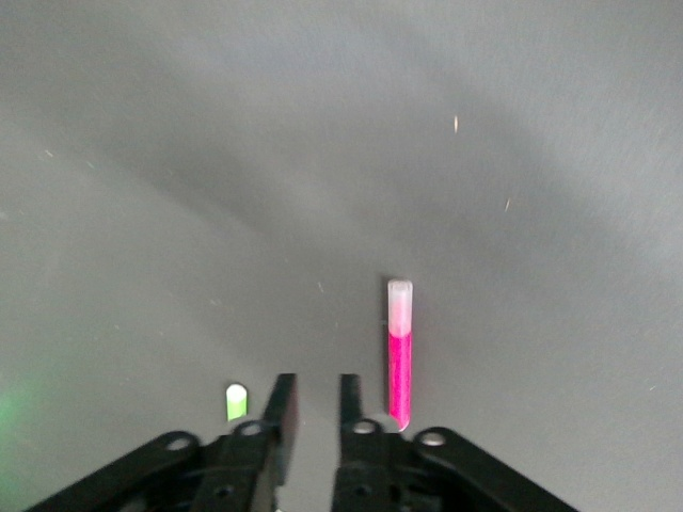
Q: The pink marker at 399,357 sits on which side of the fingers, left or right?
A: Right
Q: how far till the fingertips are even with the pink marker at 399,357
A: About 122 mm
